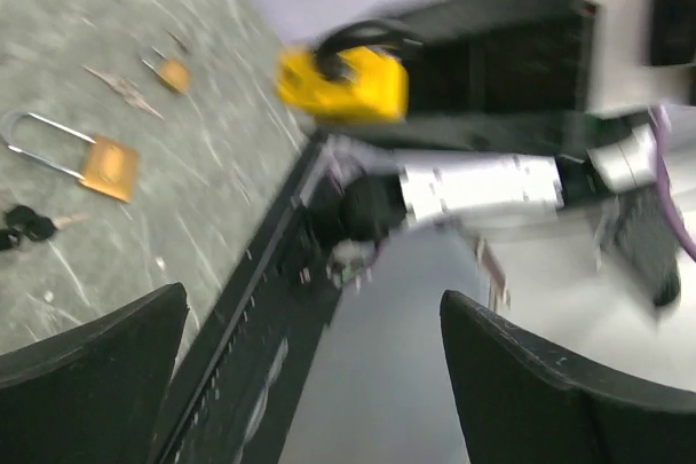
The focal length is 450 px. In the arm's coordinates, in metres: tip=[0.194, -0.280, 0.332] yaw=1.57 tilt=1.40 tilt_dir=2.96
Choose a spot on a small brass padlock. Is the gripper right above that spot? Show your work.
Small brass padlock: at (111, 164)
Spot straight below the gripper: (41, 385)
Gap right in the image ≈ 0.003 m
Gap up in the image ≈ 0.204 m
Image right, in the arm's axes = (cos(yaw), sin(yaw)) = (cos(1.57), sin(1.57)) = (0.001, 1.000)
Image up, in the arm's axes = (-sin(yaw), cos(yaw)) = (-1.000, 0.001)
Move = gap right × image right + gap up × image up = 0.003 × (0.001, 1.000) + 0.204 × (-1.000, 0.001) = (-0.204, 0.003) m
Target = tip + move = (0.194, -0.280) + (-0.204, 0.003) = (-0.010, -0.277) m
Distance to move = √((-0.204)² + 0.003²) = 0.204 m
Lined up (within 0.02 m)? 0.204 ≥ 0.02, so no
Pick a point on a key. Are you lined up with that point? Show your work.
Key: at (40, 229)
Spot straight below the gripper: (41, 385)
Gap right in the image ≈ -0.035 m
Gap up in the image ≈ 0.124 m
Image right, in the arm's axes = (cos(yaw), sin(yaw)) = (cos(1.57), sin(1.57)) = (0.001, 1.000)
Image up, in the arm's axes = (-sin(yaw), cos(yaw)) = (-1.000, 0.001)
Move = gap right × image right + gap up × image up = -0.035 × (0.001, 1.000) + 0.124 × (-1.000, 0.001) = (-0.124, -0.035) m
Target = tip + move = (0.194, -0.280) + (-0.124, -0.035) = (0.070, -0.315) m
Distance to move = √((-0.124)² + (-0.035)²) = 0.129 m
Lined up (within 0.02 m)? 0.129 ≥ 0.02, so no
